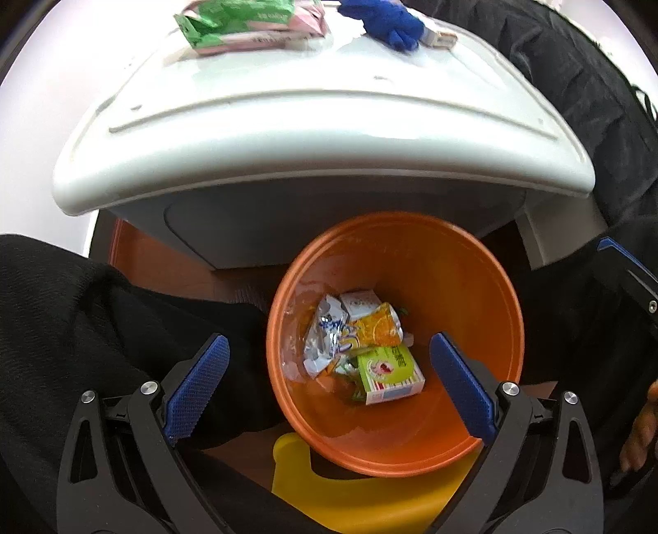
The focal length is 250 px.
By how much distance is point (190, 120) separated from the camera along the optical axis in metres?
0.14

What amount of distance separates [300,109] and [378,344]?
0.28 meters

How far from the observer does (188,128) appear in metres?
0.13

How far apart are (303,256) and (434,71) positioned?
9.53 inches

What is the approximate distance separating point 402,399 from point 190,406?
1.107ft

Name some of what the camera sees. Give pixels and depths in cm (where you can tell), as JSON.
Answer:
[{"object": "orange bin", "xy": [485, 296], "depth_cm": 23.7}, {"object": "orange packet", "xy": [376, 326], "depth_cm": 32.2}, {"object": "blue cloth", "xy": [386, 22]}, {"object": "box lid", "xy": [329, 110], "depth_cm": 14.7}, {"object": "green box", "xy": [389, 371], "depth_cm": 33.2}]

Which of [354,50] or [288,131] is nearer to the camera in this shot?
[288,131]

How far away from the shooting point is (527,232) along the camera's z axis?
412mm

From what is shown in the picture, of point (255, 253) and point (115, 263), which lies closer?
point (255, 253)

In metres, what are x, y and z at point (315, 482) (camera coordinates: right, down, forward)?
(-0.019, 0.256, 0.219)

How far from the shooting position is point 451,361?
0.290ft

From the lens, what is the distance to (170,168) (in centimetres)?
12.5

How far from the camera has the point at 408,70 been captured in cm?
18.6

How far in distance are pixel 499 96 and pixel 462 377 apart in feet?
1.02

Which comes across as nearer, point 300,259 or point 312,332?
point 300,259

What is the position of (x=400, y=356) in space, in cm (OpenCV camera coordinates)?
(10.5, 13.4, 35.6)

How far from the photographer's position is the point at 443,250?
25.0 cm

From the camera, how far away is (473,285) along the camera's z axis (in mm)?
248
